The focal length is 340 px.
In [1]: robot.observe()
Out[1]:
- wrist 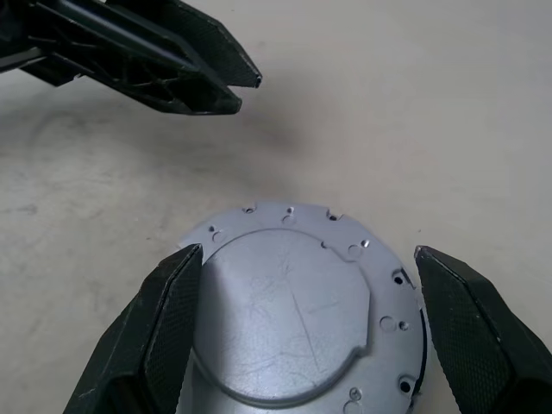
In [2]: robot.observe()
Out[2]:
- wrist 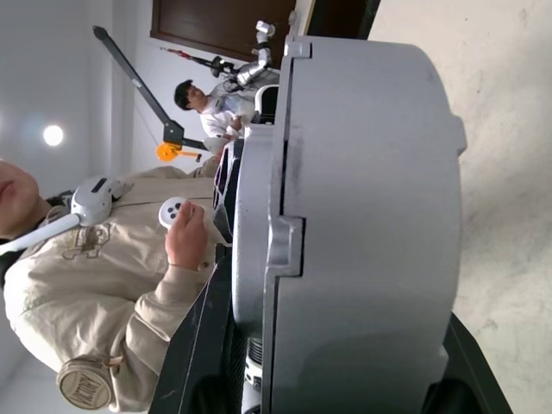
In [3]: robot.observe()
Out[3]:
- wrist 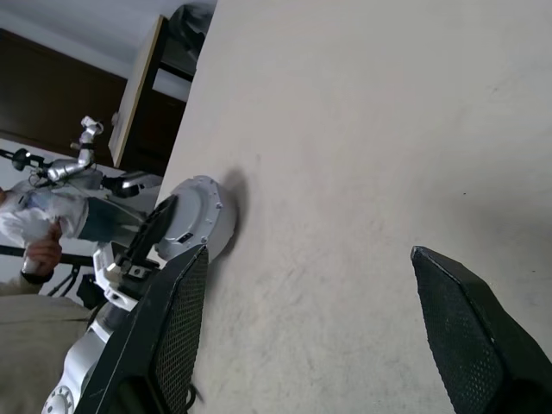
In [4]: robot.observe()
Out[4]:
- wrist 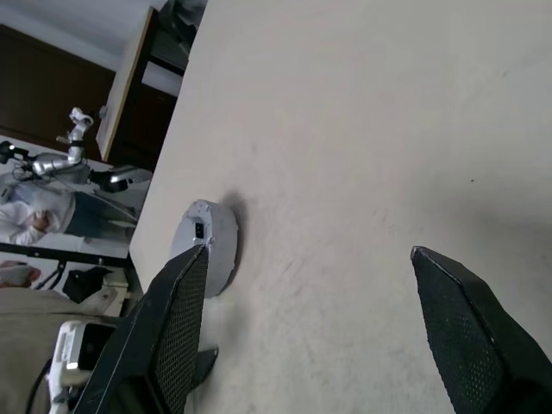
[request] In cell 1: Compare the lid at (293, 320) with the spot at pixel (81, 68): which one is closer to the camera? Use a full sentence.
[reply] Looking at the lid at (293, 320) and the spot at pixel (81, 68), the camera sits closer to the lid at (293, 320).
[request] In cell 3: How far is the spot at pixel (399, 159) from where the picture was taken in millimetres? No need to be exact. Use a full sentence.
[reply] The depth of the spot at pixel (399, 159) is 201 millimetres.
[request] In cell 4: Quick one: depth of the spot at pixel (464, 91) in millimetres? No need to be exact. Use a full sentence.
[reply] The image puts the spot at pixel (464, 91) at a depth of 170 millimetres.
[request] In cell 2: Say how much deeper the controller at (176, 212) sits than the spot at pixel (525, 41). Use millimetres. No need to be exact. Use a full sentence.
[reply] Seen from the camera, the controller at (176, 212) lies further off than the spot at pixel (525, 41) by about 334 millimetres.
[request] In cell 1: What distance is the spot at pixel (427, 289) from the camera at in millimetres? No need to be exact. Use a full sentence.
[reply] In camera coordinates, the spot at pixel (427, 289) has a depth of 93 millimetres.
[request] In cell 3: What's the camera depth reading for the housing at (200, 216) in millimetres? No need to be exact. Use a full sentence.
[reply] Along the camera's viewing axis, the housing at (200, 216) is 319 millimetres out.
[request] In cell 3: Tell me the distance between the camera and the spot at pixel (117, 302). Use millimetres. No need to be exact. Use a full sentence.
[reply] The spot at pixel (117, 302) has a depth from the camera of 321 millimetres.
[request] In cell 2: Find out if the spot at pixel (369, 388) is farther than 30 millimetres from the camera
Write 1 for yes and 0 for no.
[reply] 1
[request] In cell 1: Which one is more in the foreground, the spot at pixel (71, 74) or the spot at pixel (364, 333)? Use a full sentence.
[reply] Comparing how far the spot at pixel (71, 74) and the spot at pixel (364, 333) are from the camera, the nearer is the spot at pixel (364, 333).
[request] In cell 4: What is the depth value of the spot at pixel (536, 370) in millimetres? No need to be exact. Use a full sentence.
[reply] The spot at pixel (536, 370) appears at a camera distance of 61 millimetres.
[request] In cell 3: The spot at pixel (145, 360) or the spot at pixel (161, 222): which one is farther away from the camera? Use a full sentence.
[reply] Of the pair the spot at pixel (145, 360) and the spot at pixel (161, 222), the one farther out is the spot at pixel (161, 222).
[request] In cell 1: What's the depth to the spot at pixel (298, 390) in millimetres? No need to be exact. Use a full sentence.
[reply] The camera sees the spot at pixel (298, 390) at a depth of 80 millimetres.
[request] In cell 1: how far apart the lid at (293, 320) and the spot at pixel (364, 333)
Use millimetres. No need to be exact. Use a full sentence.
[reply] The lid at (293, 320) and the spot at pixel (364, 333) sit about 18 millimetres from each other.
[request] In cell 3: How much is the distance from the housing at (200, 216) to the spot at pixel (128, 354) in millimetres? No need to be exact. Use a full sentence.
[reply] Measured point to point, the housing at (200, 216) and the spot at pixel (128, 354) are 260 millimetres apart.
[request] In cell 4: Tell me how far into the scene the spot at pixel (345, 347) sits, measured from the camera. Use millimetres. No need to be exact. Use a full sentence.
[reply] Relative to the camera, the spot at pixel (345, 347) sits at a depth of 183 millimetres.
